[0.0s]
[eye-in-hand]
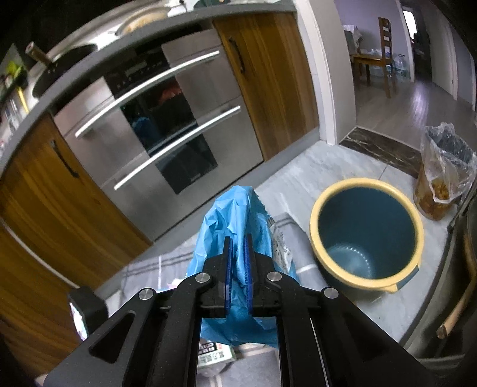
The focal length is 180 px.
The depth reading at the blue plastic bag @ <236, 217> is 12.4 cm.
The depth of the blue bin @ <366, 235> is 42.6 cm.
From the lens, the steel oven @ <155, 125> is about 48.8 cm away.
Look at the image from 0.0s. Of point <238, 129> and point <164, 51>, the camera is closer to point <164, 51>.
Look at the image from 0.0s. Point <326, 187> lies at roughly 72.0 cm from the camera.
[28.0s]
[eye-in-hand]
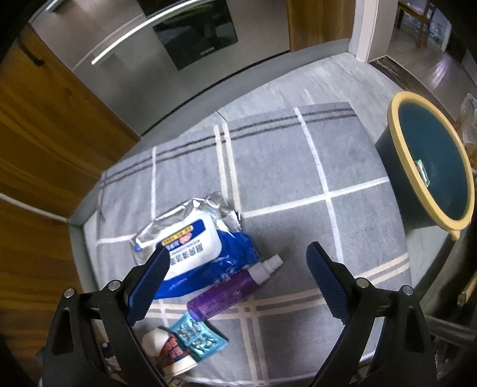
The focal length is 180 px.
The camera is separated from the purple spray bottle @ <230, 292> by 17.9 cm.
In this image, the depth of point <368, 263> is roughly 17.4 cm.
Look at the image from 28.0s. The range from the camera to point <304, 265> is 19.5 cm.
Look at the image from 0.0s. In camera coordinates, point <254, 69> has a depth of 56.3 cm.
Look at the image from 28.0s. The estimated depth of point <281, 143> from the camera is 24.3 cm.
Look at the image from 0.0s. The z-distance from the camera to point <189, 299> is 6.4 cm.
